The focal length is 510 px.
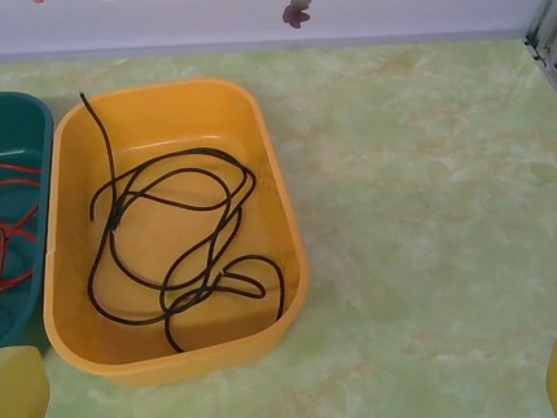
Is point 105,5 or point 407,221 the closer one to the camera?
point 407,221

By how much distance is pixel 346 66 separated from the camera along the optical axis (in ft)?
1.796

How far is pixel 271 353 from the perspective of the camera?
14.30 inches

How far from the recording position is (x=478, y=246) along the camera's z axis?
1.359 feet

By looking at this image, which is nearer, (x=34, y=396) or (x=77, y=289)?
(x=34, y=396)

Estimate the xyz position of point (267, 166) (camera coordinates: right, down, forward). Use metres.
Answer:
(-0.009, -0.034, 0.395)

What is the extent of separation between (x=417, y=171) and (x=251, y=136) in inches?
6.13

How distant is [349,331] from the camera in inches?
14.64

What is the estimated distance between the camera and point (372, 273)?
40.0 centimetres

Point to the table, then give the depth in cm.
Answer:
(452,194), 44.6 cm

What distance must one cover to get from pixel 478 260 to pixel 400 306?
79 millimetres

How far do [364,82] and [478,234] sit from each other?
0.681ft

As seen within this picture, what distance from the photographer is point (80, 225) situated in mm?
391

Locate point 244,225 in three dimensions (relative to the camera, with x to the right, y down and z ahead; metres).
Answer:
(-0.028, 0.013, 0.418)

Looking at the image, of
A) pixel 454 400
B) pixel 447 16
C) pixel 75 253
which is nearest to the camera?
pixel 454 400

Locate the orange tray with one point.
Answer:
[284, 233]

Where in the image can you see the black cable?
[110, 233]

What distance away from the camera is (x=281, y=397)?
34.6 centimetres

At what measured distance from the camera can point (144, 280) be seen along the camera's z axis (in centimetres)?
39.0

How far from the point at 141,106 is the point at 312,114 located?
0.551 ft
